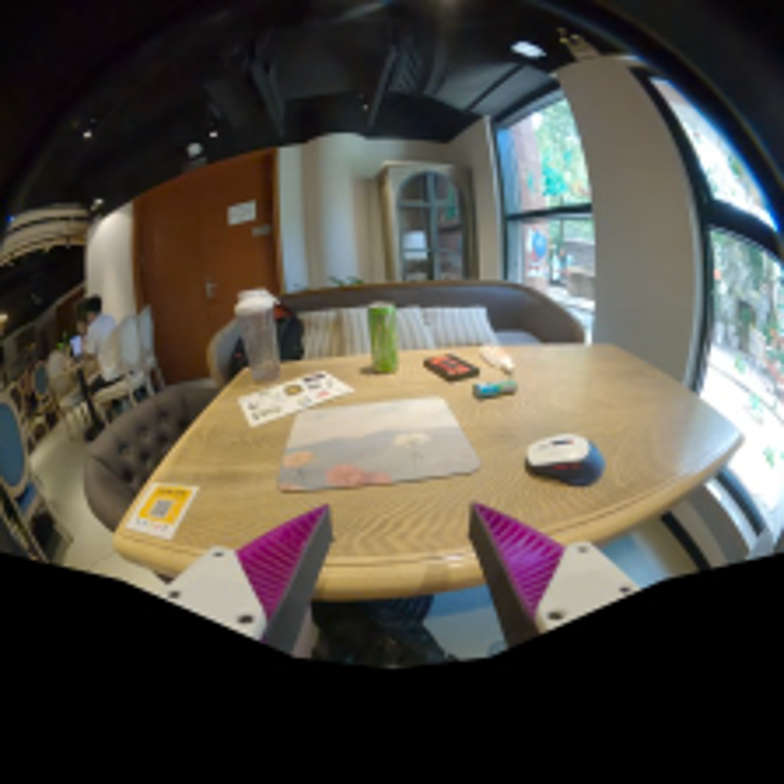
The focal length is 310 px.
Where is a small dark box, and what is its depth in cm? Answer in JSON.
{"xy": [456, 365], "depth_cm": 65.2}
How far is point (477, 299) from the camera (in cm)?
161.9
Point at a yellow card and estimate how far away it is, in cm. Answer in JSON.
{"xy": [162, 512], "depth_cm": 29.3}
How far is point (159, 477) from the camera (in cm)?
35.9
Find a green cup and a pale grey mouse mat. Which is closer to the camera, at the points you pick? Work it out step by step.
Green cup: at (383, 337), depth ≈ 64.5 cm
Pale grey mouse mat: at (379, 442), depth ≈ 43.4 cm
Compare the depths: 43.4 < 64.5
Closer: pale grey mouse mat
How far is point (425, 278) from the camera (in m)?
2.631
